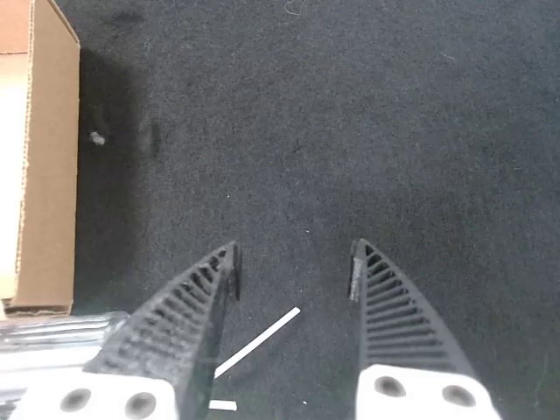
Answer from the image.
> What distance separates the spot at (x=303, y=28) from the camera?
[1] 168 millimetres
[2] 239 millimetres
2
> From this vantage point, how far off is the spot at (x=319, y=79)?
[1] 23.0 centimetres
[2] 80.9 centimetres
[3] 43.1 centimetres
1
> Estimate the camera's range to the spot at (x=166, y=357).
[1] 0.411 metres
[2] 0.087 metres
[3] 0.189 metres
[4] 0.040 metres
2
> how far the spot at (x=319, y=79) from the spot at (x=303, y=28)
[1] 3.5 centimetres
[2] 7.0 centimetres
1
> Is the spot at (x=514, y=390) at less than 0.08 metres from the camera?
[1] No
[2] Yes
1
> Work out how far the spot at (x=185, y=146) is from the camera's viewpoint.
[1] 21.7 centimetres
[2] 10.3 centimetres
1
